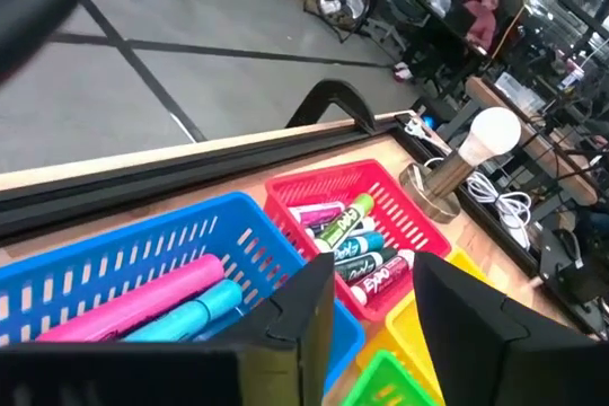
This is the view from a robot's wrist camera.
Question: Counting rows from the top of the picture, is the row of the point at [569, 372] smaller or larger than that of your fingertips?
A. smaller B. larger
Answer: B. larger

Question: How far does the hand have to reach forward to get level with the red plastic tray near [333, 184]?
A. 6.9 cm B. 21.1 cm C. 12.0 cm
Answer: B. 21.1 cm

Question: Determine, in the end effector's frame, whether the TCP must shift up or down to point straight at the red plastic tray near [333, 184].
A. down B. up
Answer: A. down

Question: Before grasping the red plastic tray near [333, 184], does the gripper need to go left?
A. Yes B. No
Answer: A. Yes

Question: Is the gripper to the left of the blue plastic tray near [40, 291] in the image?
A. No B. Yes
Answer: A. No

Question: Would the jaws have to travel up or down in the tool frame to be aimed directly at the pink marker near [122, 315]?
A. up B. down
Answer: B. down

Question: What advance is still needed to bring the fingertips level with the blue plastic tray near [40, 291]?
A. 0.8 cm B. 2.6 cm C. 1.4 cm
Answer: B. 2.6 cm

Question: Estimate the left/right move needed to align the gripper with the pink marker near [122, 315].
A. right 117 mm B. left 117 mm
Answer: B. left 117 mm

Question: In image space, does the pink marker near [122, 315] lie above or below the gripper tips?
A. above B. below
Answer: B. below

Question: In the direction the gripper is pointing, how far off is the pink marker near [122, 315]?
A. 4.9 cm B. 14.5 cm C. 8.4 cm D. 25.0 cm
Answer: A. 4.9 cm

